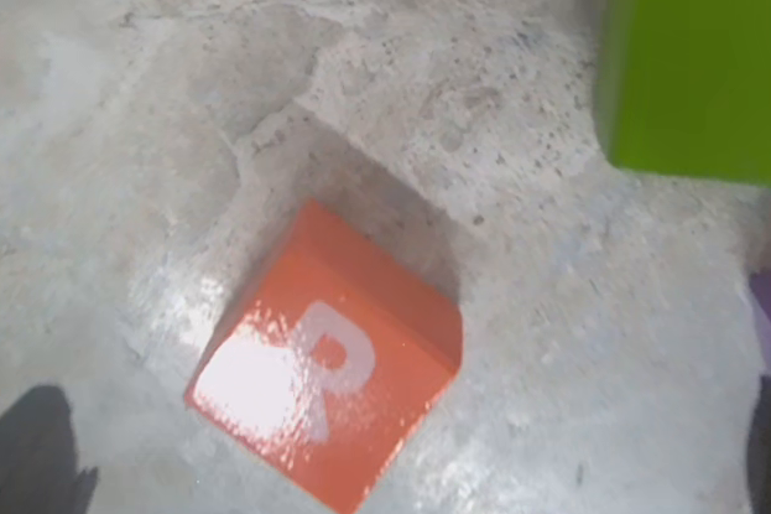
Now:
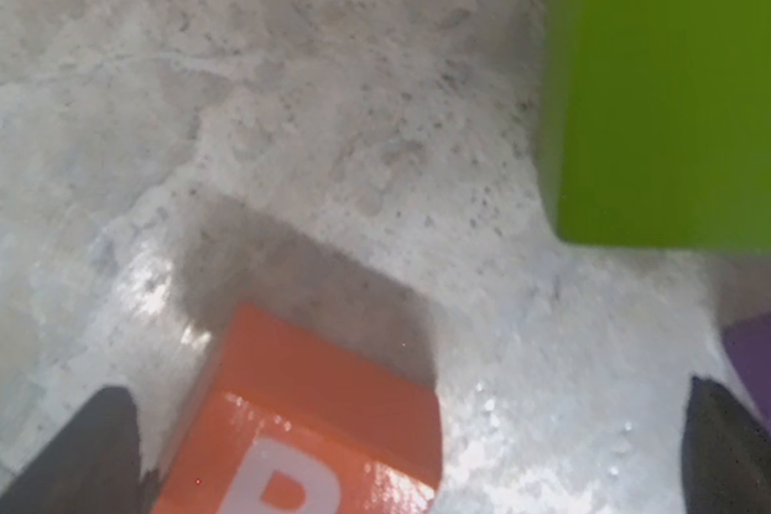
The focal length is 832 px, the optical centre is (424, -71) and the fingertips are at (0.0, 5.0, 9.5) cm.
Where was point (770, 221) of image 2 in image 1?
out of view
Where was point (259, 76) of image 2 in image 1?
[367, 24]
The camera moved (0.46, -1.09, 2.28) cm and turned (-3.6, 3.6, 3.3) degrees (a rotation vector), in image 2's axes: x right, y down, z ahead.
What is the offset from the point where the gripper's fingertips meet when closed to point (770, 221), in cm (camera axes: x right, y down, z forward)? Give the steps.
Same point in image 1: out of view, so can't triangulate
Estimated depth ≈ 9.1 cm
Right of the camera ≈ 3.8 cm
Down from the camera ≈ 3.0 cm
From the fingertips = (right, down, depth) - fingertips = (3.8, 3.0, 9.1) - (0.0, 5.0, 9.5) = (3.8, -2.0, -0.4) cm
Between the fingers? no
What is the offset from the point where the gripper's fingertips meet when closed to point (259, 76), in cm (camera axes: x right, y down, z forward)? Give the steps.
Same point in image 1: (367, 24)
Lens distortion: small
Corrected for the turn = (367, 24) rotated by (3.6, -3.6, -3.3) degrees = (319, -24)
Parallax in y = -24 - 76 = -100 px
Pixels from centre = -24 - (-71) = 47 px
Depth = (focal length × move down - pixels from centre × move ahead) / parallax = (832 × (-1.09) - 47 × 2.28) / (-100) = (-906.88 - 107.16) / (-100) = -1014.04 / (-100) = 10.1 cm
Right of the camera = (x - centre x) × depth / focal length = (259 - 424) × 10.1 / 832 = -2.0 cm
Down from the camera = (y - centre y) × depth / focal length = (76 - (-71)) × 10.1 / 832 = 1.8 cm
From the fingertips = (right, down, depth) - fingertips = (-2.0, 1.8, 10.1) - (0.0, 5.0, 9.5) = (-2.0, -3.2, 0.6) cm
Between the fingers? no
